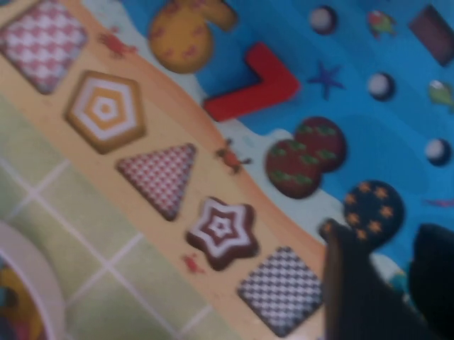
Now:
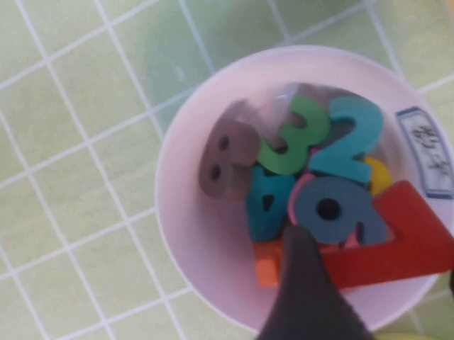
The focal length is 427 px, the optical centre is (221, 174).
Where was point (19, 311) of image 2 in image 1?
out of view
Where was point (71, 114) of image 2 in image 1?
out of view
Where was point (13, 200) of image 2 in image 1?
out of view
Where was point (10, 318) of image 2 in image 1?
out of view
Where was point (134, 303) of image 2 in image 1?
out of view
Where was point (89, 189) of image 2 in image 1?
out of view
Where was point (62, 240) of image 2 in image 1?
out of view
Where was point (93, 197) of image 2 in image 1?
out of view
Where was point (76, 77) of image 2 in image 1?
out of view
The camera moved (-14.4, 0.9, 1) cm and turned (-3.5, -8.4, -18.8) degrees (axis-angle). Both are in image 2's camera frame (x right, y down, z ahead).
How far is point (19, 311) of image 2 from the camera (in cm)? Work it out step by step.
Match in image 1: out of view, so can't triangulate
Depth ≈ 27.0 cm
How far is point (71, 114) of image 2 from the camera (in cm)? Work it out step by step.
Match in image 1: out of view, so can't triangulate
Depth ≈ 24.9 cm
